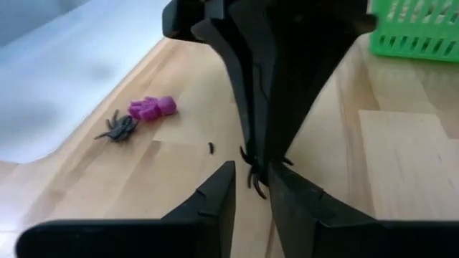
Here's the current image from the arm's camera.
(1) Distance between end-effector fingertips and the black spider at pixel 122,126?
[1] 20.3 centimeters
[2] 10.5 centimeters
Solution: [2]
